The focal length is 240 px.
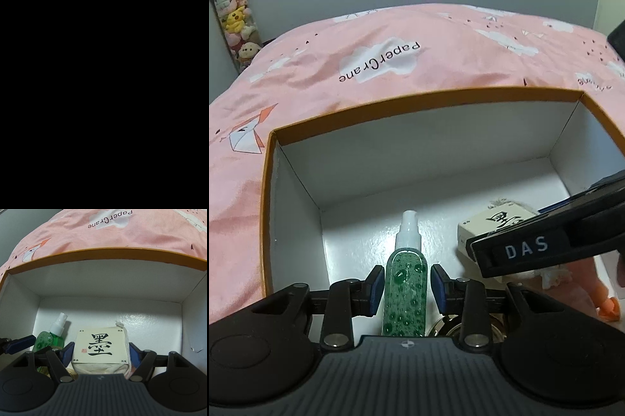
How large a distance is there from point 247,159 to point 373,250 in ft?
0.638

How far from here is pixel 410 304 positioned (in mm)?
135

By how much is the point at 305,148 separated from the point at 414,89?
276mm

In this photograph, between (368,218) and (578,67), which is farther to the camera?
(578,67)

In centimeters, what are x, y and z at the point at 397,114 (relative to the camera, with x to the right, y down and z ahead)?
(-1.4, -6.8, 16.5)

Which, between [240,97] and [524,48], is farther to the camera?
[524,48]

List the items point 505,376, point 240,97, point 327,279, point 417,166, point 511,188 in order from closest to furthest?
point 505,376
point 327,279
point 417,166
point 511,188
point 240,97

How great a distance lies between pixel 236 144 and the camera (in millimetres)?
247

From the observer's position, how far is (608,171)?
0.185 meters

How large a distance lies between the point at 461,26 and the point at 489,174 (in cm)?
39.1

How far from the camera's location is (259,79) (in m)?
0.373

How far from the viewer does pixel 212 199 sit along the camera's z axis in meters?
0.185

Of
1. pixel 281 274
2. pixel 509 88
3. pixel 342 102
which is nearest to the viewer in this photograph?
pixel 281 274

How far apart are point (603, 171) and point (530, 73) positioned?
0.281 metres

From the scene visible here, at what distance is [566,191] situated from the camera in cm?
25.5

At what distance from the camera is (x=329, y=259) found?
206mm

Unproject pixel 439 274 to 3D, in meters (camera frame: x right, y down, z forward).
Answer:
(0.012, 0.035, 0.122)

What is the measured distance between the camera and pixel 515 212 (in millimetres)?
183

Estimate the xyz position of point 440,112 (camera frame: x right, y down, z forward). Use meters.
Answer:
(0.018, -0.074, 0.175)

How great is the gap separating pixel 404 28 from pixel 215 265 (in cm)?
50.8

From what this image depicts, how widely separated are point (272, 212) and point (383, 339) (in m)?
0.096

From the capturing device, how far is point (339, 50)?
0.392 metres

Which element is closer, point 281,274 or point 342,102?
point 281,274
